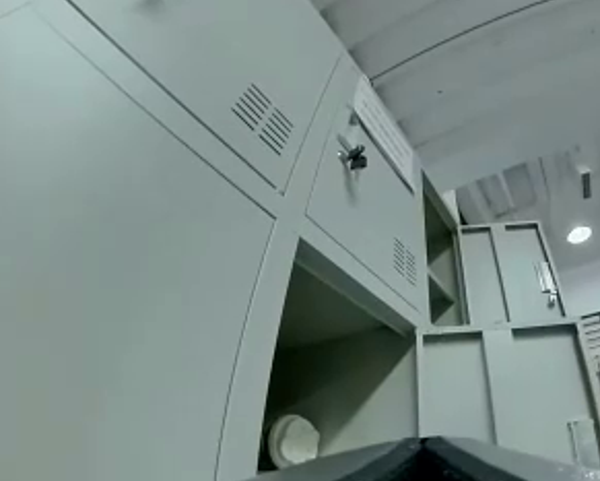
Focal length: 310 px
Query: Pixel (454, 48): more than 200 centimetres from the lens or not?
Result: Nope.
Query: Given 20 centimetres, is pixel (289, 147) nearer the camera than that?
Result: Nope.
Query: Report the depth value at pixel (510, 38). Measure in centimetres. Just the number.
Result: 121.0
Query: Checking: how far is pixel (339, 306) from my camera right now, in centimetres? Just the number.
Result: 46.7
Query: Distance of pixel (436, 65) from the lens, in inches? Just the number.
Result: 57.1
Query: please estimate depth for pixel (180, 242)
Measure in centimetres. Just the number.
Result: 22.3
